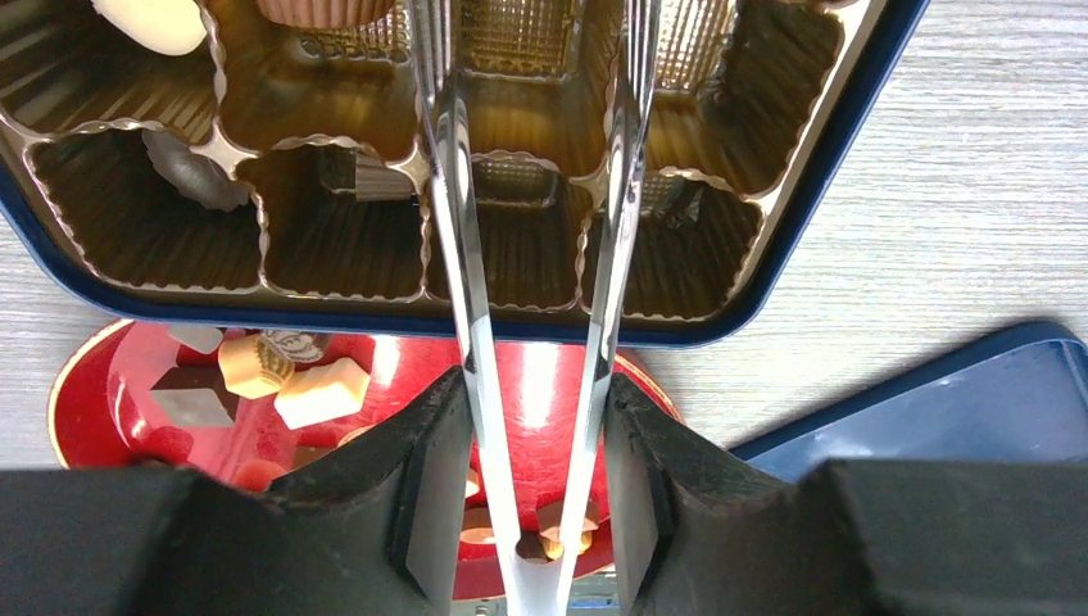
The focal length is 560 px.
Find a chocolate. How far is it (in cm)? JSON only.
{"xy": [190, 394], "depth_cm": 22.9}
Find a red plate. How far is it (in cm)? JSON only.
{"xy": [110, 430], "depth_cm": 27.0}
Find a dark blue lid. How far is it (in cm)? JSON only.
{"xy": [991, 404], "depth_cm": 28.4}
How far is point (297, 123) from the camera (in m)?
0.133
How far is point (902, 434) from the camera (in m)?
0.300
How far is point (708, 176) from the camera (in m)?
0.140
